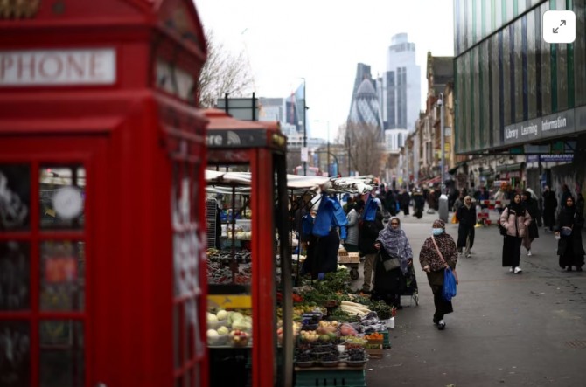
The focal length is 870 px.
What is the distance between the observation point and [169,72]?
4047 millimetres

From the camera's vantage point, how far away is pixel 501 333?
515 inches

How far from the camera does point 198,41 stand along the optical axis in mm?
4562

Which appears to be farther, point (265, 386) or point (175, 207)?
point (265, 386)

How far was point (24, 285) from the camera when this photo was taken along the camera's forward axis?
391 cm

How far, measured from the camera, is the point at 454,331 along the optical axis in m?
13.4

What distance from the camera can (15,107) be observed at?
3.76m

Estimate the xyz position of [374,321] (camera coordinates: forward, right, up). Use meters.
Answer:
(12.49, 1.17, -1.83)

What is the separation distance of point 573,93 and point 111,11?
2993 centimetres

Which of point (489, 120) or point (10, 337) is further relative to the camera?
point (489, 120)

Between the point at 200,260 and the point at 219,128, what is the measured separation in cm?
300

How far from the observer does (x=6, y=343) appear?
406 cm

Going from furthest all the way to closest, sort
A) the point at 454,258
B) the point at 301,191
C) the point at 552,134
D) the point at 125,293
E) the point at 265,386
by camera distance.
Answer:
the point at 552,134, the point at 301,191, the point at 454,258, the point at 265,386, the point at 125,293

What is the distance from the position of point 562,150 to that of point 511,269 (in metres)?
15.6

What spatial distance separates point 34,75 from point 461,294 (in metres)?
14.7

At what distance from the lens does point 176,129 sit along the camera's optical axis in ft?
12.9

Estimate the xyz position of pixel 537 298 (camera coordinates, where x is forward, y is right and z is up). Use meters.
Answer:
(16.56, 4.64, -1.99)

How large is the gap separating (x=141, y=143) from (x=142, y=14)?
0.56 meters

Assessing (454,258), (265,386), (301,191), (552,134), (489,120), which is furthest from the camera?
(489,120)

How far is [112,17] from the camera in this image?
3701mm

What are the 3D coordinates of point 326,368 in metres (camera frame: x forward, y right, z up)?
(9.04, 0.35, -1.81)

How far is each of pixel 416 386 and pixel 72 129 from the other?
704 cm

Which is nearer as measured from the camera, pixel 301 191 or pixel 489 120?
pixel 301 191
